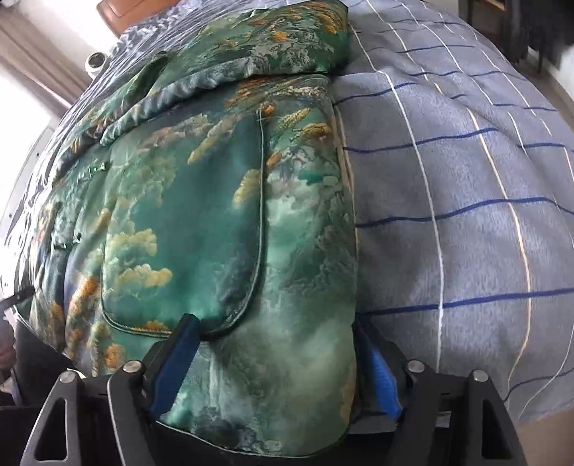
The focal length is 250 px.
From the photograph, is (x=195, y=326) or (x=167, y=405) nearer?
(x=167, y=405)

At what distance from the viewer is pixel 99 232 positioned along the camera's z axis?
0.172 meters

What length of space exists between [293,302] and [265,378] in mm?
34

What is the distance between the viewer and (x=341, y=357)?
0.082 m

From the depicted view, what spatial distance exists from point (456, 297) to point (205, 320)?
12.1 centimetres

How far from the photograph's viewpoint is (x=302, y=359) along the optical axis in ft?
0.277

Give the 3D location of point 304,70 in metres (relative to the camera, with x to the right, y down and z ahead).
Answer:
(0.017, -0.146, 0.184)

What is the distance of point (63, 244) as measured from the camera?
0.671 ft

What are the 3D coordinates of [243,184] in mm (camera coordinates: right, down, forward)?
(-23, -27, 130)

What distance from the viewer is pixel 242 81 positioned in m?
0.206

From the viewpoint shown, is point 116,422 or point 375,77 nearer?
point 116,422

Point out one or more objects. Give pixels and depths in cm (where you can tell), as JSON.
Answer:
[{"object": "blue-grey checked duvet", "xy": [457, 197], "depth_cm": 11.6}, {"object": "wooden headboard", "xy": [138, 2]}, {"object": "large padded green jacket", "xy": [197, 197], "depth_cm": 13.9}]

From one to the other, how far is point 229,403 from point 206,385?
1.6 cm

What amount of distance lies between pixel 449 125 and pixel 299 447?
0.660 feet

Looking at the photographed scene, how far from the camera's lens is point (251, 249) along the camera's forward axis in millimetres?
112

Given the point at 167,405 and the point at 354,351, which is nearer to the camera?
the point at 167,405

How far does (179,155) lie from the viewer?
0.160 meters

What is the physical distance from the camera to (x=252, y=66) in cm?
19.4
